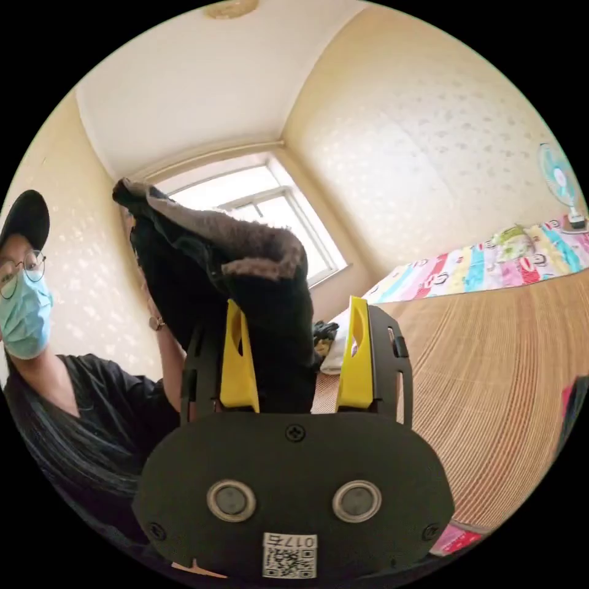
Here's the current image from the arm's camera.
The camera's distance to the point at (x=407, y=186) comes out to 43.2 inches.
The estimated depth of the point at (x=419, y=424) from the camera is 10.5 inches.
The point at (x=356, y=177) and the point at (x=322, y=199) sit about 23.8 inches from each other.
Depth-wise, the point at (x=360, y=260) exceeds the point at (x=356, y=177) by 22.1 inches.
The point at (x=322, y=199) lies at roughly 78.6 inches from the camera.
